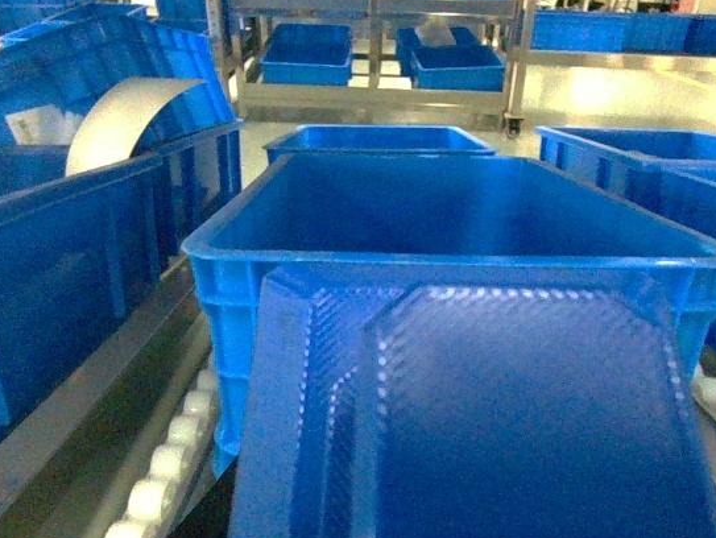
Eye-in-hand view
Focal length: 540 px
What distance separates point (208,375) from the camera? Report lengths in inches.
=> 19.2 in
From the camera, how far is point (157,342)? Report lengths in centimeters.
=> 51.4 cm
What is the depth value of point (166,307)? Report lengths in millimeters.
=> 569 mm
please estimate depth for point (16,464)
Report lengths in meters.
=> 0.338 m
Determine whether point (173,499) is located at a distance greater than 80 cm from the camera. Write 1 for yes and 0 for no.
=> 0
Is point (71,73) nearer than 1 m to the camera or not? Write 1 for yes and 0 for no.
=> 1
